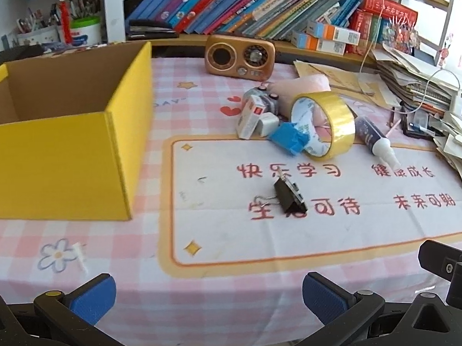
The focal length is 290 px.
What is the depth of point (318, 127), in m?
0.41
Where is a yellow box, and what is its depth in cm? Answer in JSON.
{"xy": [36, 171], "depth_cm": 22.1}
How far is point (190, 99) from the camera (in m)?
0.46
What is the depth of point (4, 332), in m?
0.06
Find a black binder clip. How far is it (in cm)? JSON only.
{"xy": [291, 196], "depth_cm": 29.1}
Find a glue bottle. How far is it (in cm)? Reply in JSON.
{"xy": [377, 140], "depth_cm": 36.7}
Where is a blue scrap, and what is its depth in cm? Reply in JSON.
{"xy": [289, 136], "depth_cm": 35.4}
